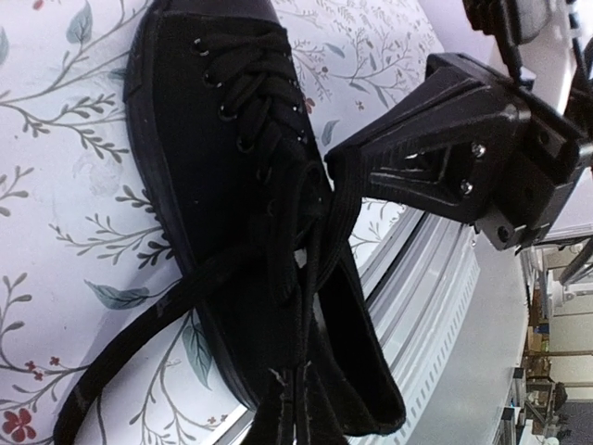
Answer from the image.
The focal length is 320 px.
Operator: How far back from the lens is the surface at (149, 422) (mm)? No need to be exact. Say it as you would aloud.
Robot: one hundred twelve millimetres
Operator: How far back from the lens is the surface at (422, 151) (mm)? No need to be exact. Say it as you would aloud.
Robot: one hundred eighteen millimetres
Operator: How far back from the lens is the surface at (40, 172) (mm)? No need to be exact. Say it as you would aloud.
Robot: one hundred two millimetres
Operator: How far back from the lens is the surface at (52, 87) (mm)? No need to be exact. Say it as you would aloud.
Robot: one hundred six millimetres
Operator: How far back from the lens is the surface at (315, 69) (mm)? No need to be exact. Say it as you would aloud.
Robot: two hundred twenty-six millimetres
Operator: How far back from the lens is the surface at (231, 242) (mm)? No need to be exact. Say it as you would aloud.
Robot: one hundred twenty millimetres
